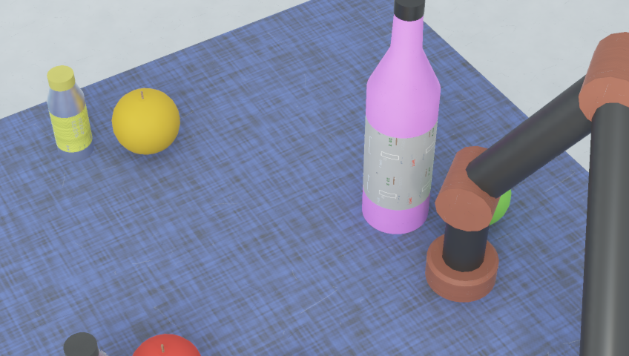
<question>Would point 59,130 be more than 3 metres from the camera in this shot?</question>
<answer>No</answer>
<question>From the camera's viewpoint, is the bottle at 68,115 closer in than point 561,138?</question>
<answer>No</answer>
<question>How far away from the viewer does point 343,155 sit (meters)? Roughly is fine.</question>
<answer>1.4 metres</answer>
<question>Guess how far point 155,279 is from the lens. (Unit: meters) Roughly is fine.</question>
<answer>1.3 metres</answer>
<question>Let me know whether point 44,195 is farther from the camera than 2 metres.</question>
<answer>No</answer>
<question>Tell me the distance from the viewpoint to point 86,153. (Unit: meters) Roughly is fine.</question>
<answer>1.4 metres</answer>
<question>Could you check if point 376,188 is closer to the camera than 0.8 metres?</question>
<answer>No</answer>
